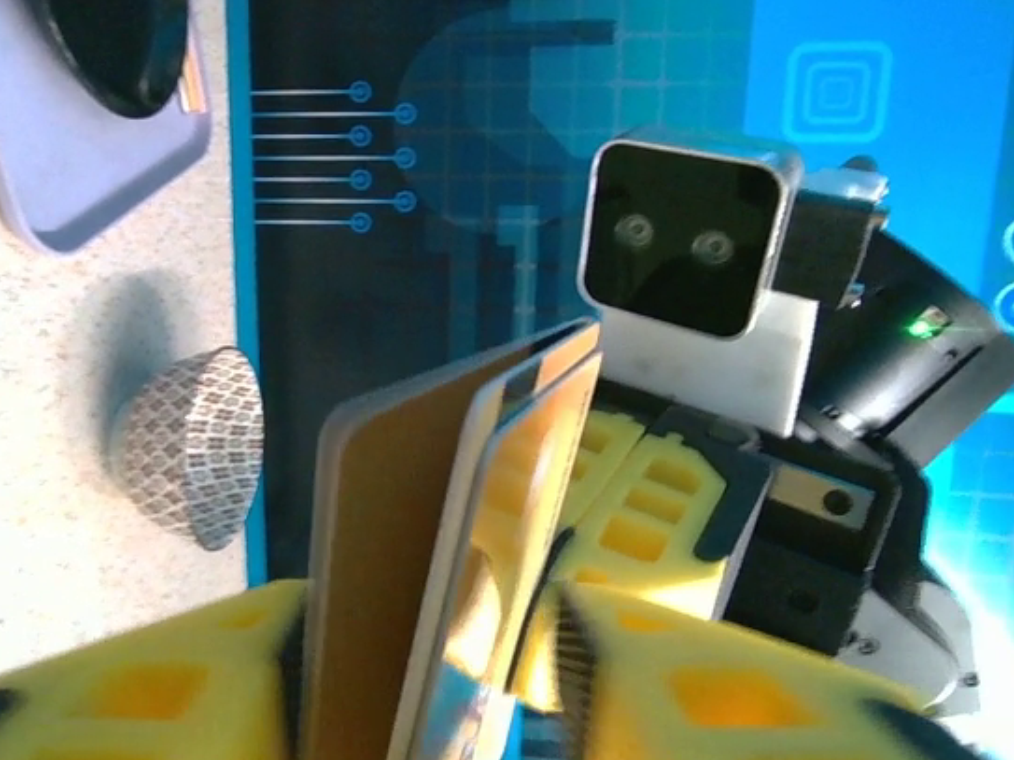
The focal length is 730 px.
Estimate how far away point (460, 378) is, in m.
0.071
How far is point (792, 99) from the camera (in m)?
0.575
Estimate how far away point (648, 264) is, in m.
0.170
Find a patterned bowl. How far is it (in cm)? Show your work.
Location: (185, 449)
Endpoints: (186, 359), (186, 536)
Apparent size = 536 − 359 = 177 px
Actual size ≈ 9.7 cm
Distance = focal length × actual size / apparent size = 730 × 9.7 / 177 = 40.0 cm
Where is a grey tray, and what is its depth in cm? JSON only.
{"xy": [73, 165], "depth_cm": 36.4}
